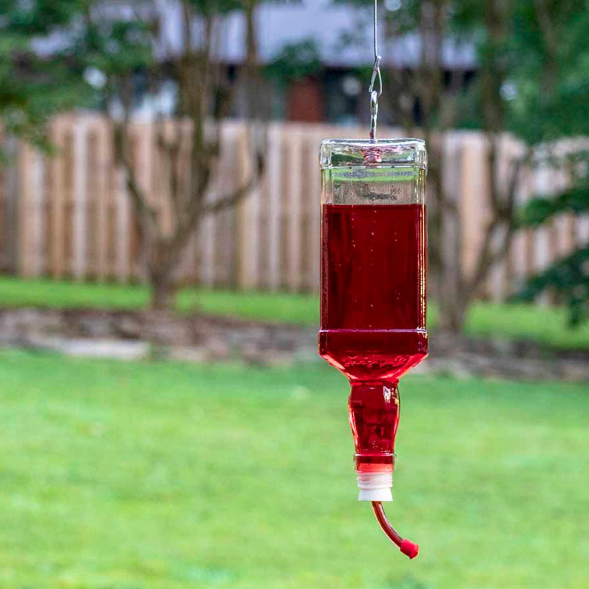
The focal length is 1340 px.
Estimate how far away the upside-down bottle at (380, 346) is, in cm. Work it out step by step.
Edge pixels: (403, 138), (403, 554)
Physical size ≈ 37.6 cm
Size in the image = 554 − 138 = 416 px
Distance = focal length × physical size / size in the image = 1340 × 37.6 / 416 = 121.1 cm
